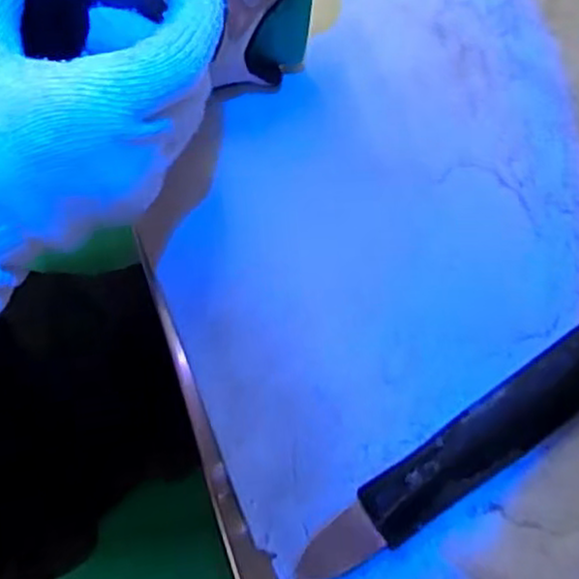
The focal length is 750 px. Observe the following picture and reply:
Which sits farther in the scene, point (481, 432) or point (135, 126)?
point (481, 432)

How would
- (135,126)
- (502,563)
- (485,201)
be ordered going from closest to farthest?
(135,126)
(502,563)
(485,201)

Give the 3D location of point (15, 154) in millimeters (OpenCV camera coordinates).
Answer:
(-95, -47, 251)

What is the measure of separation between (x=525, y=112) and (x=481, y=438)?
0.166 m

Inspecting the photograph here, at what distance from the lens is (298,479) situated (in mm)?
348

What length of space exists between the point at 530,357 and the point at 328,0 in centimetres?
21.4

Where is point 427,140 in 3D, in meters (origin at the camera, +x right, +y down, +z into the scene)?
(0.071, -0.078, 0.385)

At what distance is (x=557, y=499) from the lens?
1.156 feet

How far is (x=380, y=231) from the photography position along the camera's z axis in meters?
0.374

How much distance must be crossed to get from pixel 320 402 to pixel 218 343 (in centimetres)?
5.4

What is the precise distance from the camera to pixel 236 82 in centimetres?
38.0

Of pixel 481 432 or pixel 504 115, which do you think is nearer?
pixel 481 432

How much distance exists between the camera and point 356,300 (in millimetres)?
368

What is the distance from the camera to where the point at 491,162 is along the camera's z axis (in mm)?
383

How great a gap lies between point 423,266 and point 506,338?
50 millimetres

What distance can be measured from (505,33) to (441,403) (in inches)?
7.85

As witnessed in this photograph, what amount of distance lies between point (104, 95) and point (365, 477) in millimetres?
203

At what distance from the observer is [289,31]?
1.188 feet

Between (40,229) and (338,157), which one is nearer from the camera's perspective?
(40,229)

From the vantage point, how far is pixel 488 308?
0.369 m

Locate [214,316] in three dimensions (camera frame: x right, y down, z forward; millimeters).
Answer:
(-36, 11, 358)

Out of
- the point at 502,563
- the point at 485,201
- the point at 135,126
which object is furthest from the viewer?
the point at 485,201

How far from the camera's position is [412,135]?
0.385 meters
